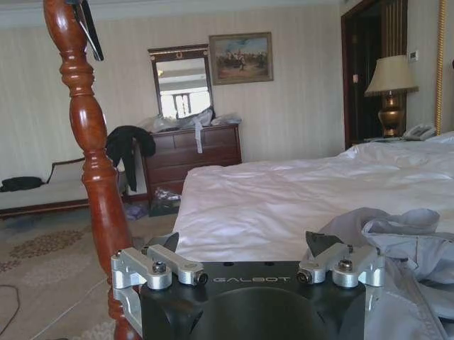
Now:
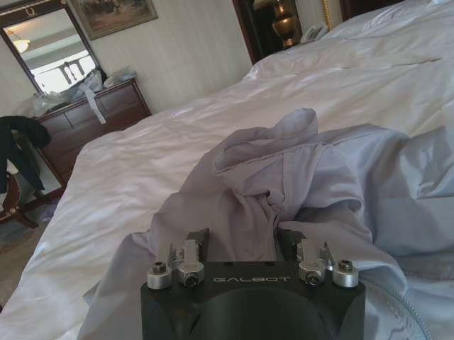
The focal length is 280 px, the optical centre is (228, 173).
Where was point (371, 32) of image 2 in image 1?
out of view
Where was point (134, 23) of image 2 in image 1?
[252, 80]
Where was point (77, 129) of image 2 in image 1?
[177, 151]
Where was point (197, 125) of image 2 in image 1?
[301, 186]
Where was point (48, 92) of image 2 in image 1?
[167, 116]
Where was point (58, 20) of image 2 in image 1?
[196, 65]
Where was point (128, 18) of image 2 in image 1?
[249, 75]
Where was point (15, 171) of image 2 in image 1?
[123, 169]
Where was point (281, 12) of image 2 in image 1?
[391, 105]
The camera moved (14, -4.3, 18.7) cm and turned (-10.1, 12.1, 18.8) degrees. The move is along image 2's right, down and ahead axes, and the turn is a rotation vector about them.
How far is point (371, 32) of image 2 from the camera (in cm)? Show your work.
Same point in image 1: out of view, so can't triangulate
Depth by eye ≈ 106.3 cm
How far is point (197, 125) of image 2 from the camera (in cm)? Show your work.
Same point in image 1: (301, 186)
Lens distortion: small
Without the rotation = (301, 186) rotated by (10.1, -12.1, -18.8) degrees = (234, 123)
Parallax in x = 234 - 197 = 37 px
Pixels from centre = 234 - 228 = 6 px
Depth = (focal length · move right - pixels from centre · move ahead) / parallax = (280 · 14 - 6 · 18.7) / 37 = (3920 - 112.2) / 37 = 3807.8 / 37 = 102.9 cm
